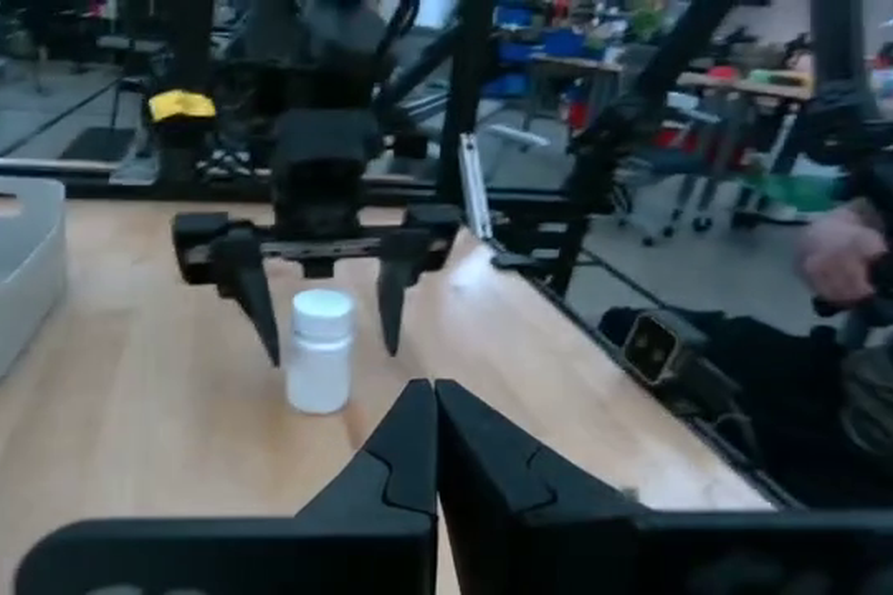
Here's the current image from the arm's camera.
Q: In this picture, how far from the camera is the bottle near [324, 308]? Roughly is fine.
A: 32cm.
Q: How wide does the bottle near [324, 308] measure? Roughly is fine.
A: 4cm.
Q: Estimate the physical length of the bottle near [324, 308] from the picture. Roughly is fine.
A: 8cm.
